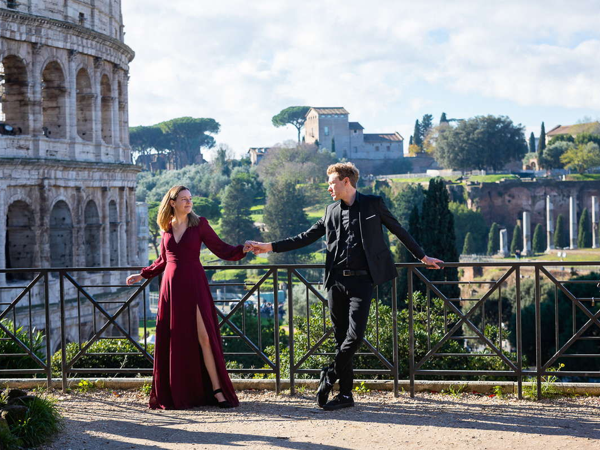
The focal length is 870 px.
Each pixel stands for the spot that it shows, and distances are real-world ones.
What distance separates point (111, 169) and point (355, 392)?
76.0 feet

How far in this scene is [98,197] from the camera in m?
28.8

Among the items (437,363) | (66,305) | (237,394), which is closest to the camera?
(237,394)

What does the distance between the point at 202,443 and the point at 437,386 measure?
2310 mm

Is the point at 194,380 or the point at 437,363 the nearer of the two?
the point at 194,380

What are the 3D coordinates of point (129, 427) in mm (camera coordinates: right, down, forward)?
(-1225, 1452, 6244)

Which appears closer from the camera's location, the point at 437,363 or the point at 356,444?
the point at 356,444

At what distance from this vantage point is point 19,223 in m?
26.6

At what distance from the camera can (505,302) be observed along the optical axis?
133 feet

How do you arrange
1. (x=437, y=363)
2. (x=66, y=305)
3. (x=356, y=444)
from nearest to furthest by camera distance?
(x=356, y=444) → (x=437, y=363) → (x=66, y=305)

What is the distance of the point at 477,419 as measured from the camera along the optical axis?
632cm

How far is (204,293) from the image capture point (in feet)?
21.4

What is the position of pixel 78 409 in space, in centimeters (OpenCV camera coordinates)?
(-176, 146, 690)

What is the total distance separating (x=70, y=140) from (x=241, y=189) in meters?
51.1

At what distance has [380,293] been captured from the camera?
134 ft

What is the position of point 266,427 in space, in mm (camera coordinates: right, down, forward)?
(-235, 1432, 6182)

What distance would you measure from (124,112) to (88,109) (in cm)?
291

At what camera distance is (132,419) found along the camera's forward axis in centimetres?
648

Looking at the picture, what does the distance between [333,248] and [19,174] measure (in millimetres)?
20865

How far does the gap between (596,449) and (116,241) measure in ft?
85.6

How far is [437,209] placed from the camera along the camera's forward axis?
38550 mm

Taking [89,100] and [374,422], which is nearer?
[374,422]

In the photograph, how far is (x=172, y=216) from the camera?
6614 mm
